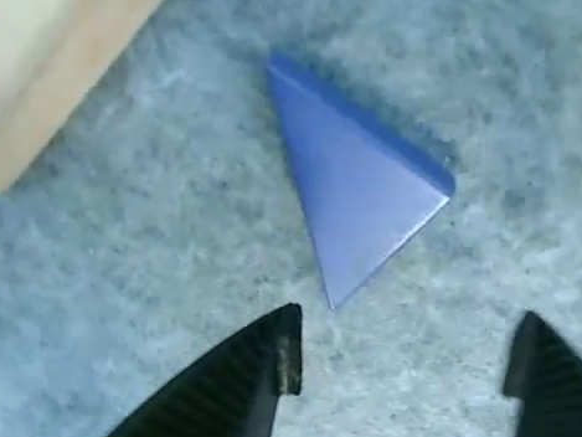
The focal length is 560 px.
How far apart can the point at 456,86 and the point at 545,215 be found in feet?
0.13

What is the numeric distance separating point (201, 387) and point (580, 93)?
3.75 inches

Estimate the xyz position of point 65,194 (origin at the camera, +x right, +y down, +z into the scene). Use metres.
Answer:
(-0.059, -0.006, 0.155)

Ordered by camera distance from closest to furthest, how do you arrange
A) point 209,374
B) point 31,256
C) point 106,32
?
point 209,374
point 106,32
point 31,256

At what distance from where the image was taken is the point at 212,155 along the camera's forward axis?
139 millimetres

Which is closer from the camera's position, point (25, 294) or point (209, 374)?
point (209, 374)

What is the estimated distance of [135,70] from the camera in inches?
5.18

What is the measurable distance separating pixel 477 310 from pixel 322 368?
51mm

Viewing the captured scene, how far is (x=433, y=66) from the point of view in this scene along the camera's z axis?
0.384 feet

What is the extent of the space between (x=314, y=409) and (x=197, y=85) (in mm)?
110

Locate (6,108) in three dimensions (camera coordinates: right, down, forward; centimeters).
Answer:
(-6.7, -2.6, 13.9)

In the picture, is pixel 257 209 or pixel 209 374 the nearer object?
pixel 209 374

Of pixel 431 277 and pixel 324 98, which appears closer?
pixel 324 98

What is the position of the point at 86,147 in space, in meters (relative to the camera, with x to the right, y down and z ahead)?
(-0.051, -0.018, 0.145)

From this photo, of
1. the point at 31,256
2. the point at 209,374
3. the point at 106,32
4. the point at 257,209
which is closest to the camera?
the point at 209,374

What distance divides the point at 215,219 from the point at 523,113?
0.08m

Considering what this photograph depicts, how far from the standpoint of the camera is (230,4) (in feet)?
0.39

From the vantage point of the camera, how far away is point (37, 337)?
0.617ft

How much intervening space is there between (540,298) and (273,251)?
0.07m

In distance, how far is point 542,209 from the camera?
5.05 inches

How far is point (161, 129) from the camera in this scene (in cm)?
13.8

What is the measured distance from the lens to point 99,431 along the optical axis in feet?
0.69

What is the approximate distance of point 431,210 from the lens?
125 mm
